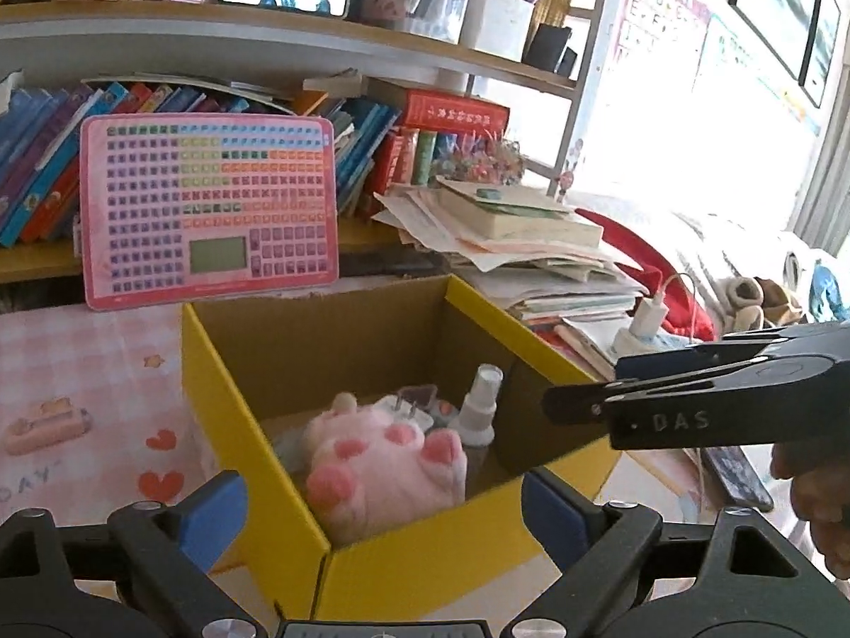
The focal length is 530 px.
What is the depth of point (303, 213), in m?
0.64
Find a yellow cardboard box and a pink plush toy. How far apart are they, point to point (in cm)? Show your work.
Yellow cardboard box: at (214, 400), depth ≈ 29.9 cm
Pink plush toy: at (384, 463), depth ≈ 25.1 cm
Gap across the image ≈ 10.3 cm
Depth gap = 29.9 - 25.1 = 4.8 cm
Distance = √(gap across the image² + depth gap²) = √(10.3² + 4.8²) = 11.4 cm
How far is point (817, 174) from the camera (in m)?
2.44
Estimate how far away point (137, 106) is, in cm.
52.4
